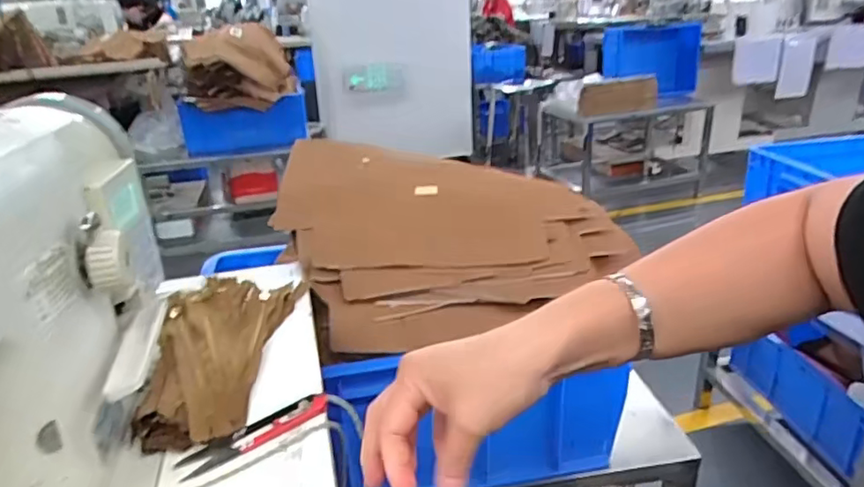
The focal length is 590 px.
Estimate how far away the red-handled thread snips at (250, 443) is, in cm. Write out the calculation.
Edge pixels: (180, 479), (327, 405)
Real span ≈ 11.7 cm
Span in the image = √((327 − 180)² + (479 − 405)²) = 165 px
Depth = focal length × real span / span in the image = 590 × 11.7 / 165 = 41.8 cm
